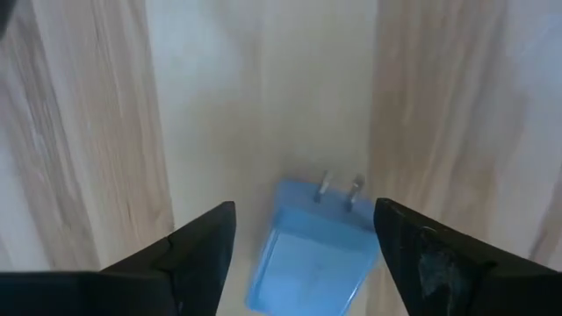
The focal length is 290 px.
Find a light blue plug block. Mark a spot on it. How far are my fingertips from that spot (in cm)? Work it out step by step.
Where the fingertips would meet: pixel (309, 210), depth ≈ 11.0 cm
Light blue plug block: pixel (312, 258), depth ≈ 11.1 cm
Forward = object depth - fingertip depth = 11.1 - 11.0 = 0.1 cm
Right of the fingertips ≈ 0.1 cm
Down from the fingertips ≈ 1.9 cm
Straight-line distance = √(forward² + right² + down²) = √(0.1² + 0.1² + 1.9²) = 1.9 cm
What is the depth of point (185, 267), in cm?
6.3
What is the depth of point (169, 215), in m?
0.139
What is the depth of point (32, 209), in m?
0.141
